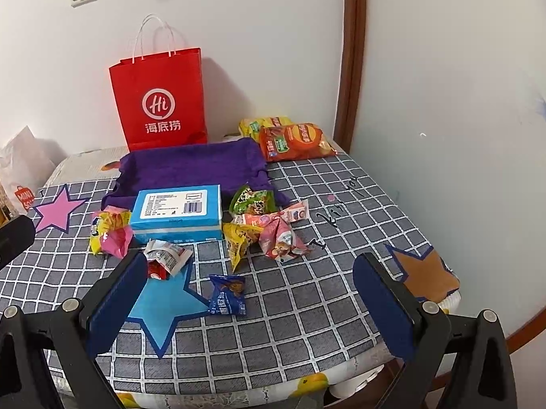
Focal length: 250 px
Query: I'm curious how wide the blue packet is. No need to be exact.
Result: I'd say 4 cm.
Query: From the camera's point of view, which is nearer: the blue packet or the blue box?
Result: The blue packet is nearer the lens.
